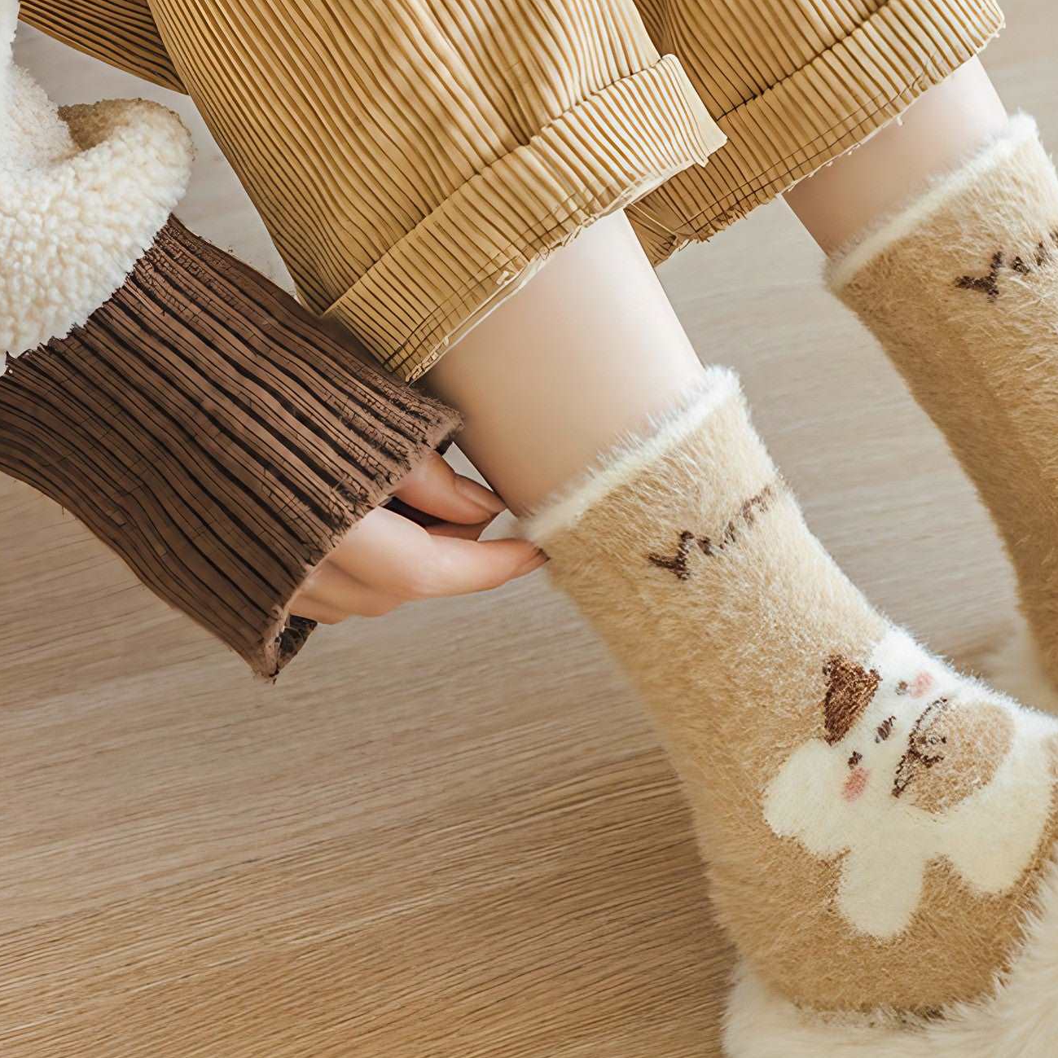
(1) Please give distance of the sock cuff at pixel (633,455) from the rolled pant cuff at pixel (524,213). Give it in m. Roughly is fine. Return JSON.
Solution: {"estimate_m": 0.10}
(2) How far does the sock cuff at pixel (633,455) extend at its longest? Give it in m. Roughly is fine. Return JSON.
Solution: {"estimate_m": 0.09}
